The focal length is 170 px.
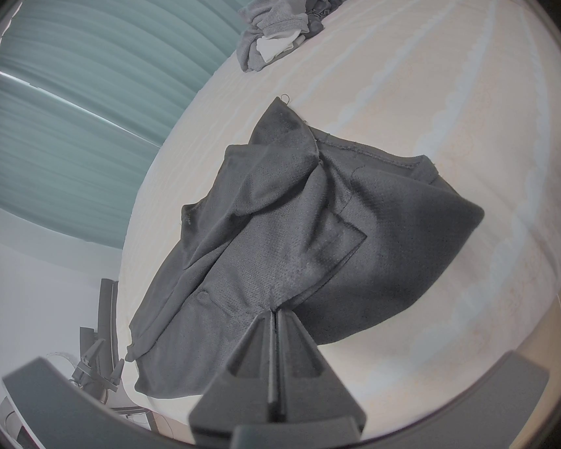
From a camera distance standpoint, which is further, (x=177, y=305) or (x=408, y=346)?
(x=177, y=305)

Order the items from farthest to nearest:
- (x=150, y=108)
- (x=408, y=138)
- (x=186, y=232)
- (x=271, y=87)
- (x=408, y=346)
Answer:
1. (x=150, y=108)
2. (x=271, y=87)
3. (x=186, y=232)
4. (x=408, y=138)
5. (x=408, y=346)

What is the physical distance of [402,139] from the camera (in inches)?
3.83

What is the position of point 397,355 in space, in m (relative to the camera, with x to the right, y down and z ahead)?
(0.063, 0.069, 0.066)

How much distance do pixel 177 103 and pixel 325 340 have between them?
1.722 m

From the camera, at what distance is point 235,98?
0.313m

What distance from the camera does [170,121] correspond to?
117.2cm

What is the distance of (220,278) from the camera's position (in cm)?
14.6

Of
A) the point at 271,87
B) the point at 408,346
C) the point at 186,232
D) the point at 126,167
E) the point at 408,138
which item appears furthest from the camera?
the point at 126,167

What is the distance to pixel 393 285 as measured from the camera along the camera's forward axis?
75mm

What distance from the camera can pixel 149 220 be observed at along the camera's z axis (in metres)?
0.455

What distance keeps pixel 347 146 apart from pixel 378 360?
141 mm

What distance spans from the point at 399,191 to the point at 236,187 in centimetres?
13.9

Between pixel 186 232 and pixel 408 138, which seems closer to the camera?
pixel 408 138

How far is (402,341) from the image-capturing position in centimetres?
6.7

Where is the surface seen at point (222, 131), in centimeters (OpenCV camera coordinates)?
(-10.6, -17.4, 28.4)

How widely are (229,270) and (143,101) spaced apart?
5.533 ft

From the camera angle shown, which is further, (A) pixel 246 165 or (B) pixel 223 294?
(A) pixel 246 165

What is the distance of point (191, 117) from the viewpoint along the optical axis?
0.607 metres

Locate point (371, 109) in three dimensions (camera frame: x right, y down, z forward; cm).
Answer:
(7.8, -9.6, 11.8)

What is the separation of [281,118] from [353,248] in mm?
144

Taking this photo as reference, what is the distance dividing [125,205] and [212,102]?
188.3 centimetres

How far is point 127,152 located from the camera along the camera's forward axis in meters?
1.147
